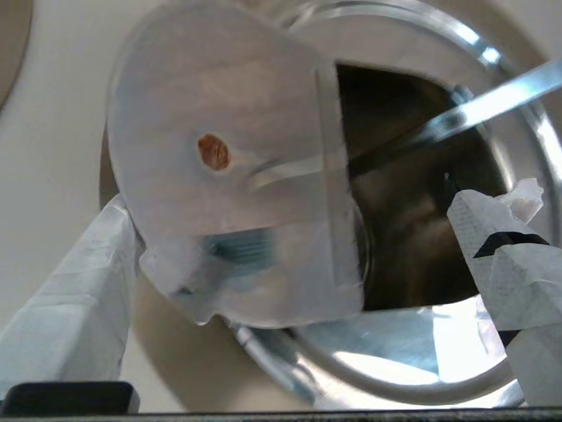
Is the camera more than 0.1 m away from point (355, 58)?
yes

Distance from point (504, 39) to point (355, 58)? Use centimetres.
around 11.3 cm

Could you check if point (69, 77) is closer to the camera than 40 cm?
yes

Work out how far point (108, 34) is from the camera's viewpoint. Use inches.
around 7.2 in

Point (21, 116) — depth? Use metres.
around 0.165 m

